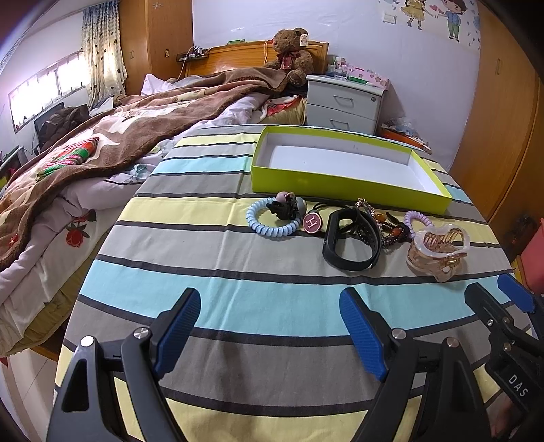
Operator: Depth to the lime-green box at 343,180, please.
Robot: 21.3 cm
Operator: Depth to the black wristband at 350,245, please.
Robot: 19.1 cm
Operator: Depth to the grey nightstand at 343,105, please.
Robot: 87.2 cm
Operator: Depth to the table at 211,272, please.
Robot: 17.0 cm
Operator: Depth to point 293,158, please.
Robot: 30.0 cm
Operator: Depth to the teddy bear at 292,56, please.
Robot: 90.7 cm
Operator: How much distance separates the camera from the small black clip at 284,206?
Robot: 20.2 cm
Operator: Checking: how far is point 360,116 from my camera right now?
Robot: 86.3 cm
